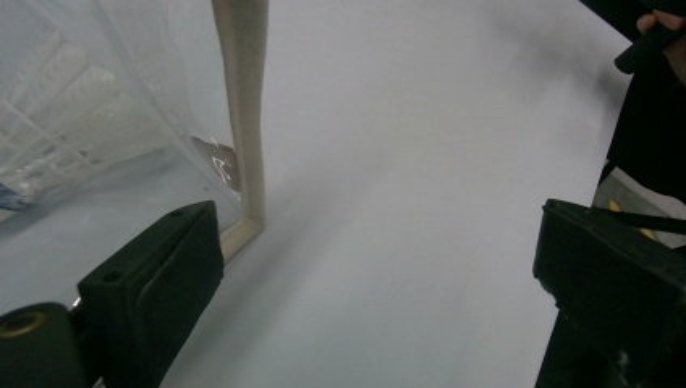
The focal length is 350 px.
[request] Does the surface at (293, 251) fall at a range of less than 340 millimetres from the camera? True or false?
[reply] true
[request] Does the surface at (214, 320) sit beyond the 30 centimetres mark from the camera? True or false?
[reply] false
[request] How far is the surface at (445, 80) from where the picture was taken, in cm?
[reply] approximately 30.6 centimetres
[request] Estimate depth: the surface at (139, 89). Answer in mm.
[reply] approximately 200 millimetres
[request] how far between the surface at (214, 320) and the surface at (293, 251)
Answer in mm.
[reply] approximately 50 millimetres
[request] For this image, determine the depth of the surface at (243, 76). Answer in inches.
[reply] approximately 3.7 inches
